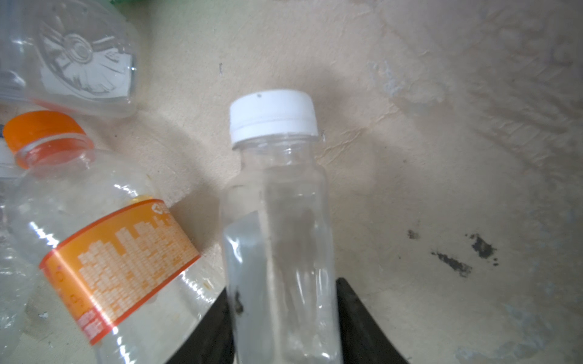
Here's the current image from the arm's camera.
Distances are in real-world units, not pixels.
The estimated distance from the spot at 325,160 to the spot at 335,134 is 16 mm.
The camera sees the spot at 376,276 at a depth of 128 mm.
From where the picture was taken, the spot at 439,322 is about 125 mm away.
Measured from the camera, the spot at 325,160 is 128 mm away.
The camera is separated from the spot at 215,220 by 140 mm.
